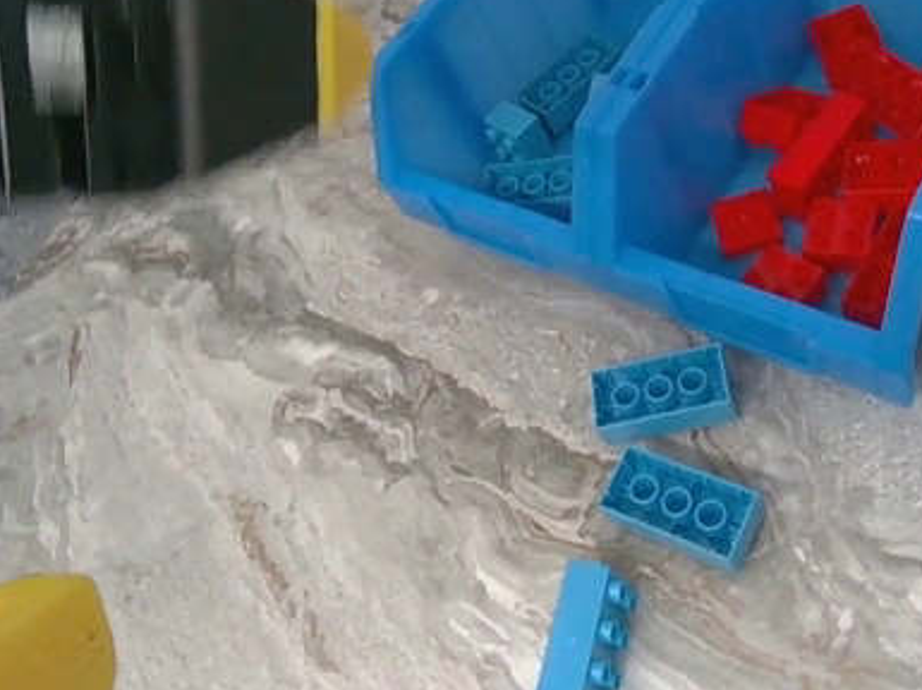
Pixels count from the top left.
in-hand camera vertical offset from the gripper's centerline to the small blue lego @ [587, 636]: Down by 224 millimetres.
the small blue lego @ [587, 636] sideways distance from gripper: Right by 12 millimetres.
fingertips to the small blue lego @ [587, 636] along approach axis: 202 millimetres.
